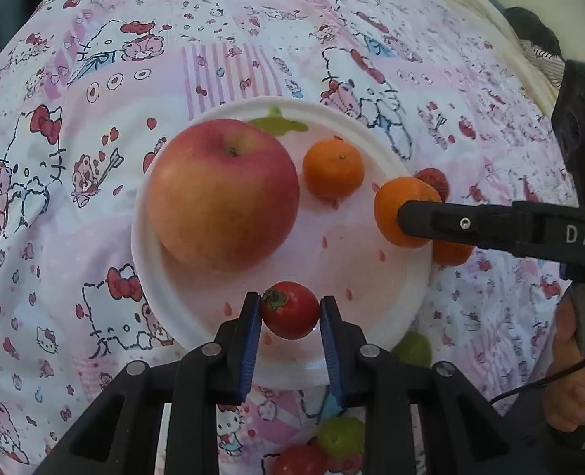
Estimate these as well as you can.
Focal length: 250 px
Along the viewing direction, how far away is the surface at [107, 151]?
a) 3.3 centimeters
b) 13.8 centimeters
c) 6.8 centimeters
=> b
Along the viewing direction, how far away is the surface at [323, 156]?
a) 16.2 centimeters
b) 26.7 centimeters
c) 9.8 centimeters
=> a
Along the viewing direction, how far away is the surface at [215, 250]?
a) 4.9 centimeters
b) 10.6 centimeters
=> b
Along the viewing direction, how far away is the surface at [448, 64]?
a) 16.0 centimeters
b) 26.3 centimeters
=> b
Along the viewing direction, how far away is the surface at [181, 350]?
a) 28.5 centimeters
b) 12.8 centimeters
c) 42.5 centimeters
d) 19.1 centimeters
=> b
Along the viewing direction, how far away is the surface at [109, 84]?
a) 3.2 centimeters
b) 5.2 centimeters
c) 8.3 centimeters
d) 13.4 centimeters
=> d
